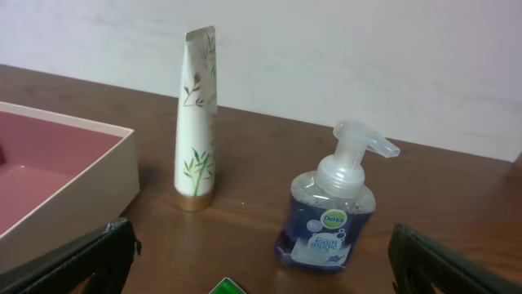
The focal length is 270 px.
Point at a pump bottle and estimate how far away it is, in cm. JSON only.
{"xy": [330, 220], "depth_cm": 23.9}
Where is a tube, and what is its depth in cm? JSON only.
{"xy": [196, 122], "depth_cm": 26.6}
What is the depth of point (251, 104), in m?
0.608
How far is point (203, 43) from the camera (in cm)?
24.1
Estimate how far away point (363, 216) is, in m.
0.238
